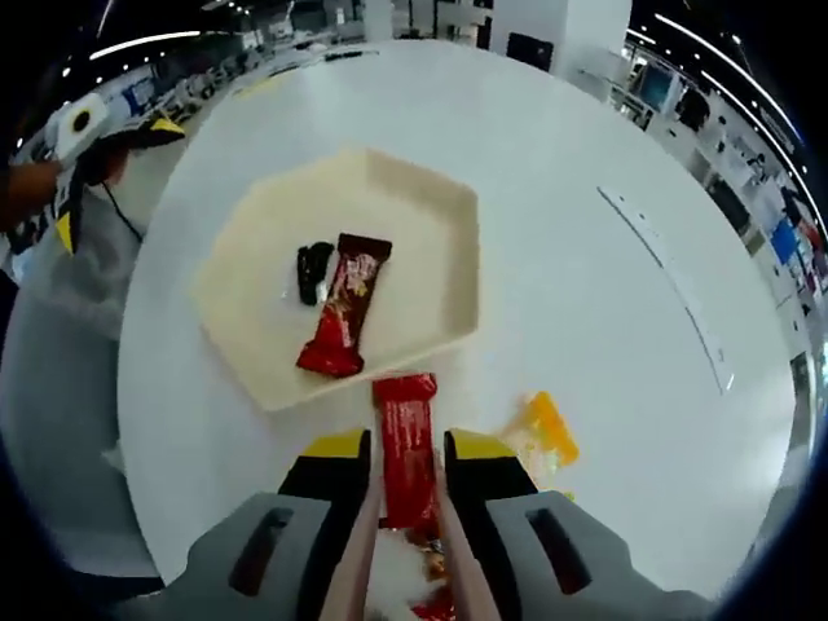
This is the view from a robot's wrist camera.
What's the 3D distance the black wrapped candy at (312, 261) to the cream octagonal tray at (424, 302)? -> about 83 mm
